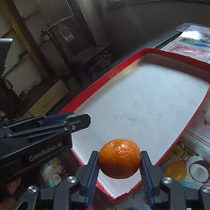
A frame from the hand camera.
The span of the orange mandarin @ (119,158) from edge to edge is 3.5cm.
